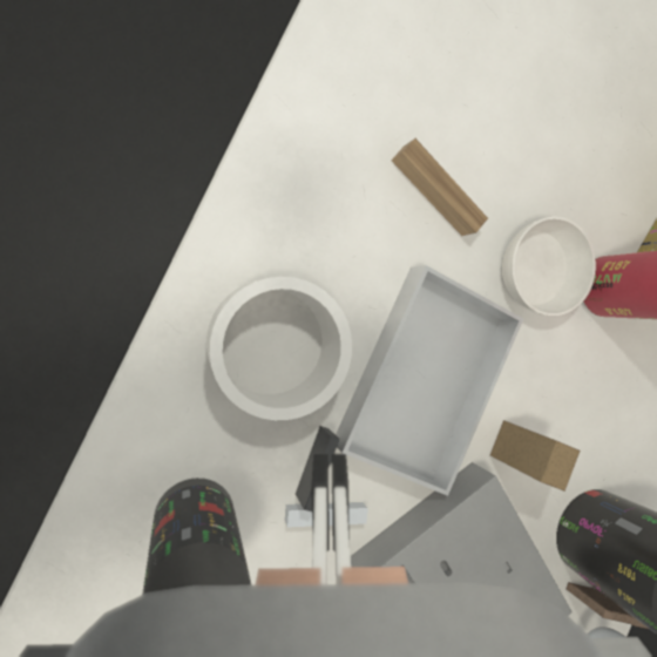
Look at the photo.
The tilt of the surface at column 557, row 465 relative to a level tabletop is 0°.
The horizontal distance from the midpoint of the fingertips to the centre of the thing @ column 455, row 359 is 5.2 inches.
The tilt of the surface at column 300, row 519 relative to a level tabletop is 0°.
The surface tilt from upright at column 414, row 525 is 0°.
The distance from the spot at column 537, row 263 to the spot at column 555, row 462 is 6.4 inches.
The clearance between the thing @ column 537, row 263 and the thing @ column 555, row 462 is 3.6 inches.
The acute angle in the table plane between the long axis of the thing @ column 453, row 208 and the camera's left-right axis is 42°.
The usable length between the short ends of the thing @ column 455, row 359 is 5.6 inches.
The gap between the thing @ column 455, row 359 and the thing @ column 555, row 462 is 1.5 inches.
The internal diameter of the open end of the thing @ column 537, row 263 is 2.9 inches.
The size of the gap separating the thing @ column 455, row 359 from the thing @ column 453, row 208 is 1.6 inches.
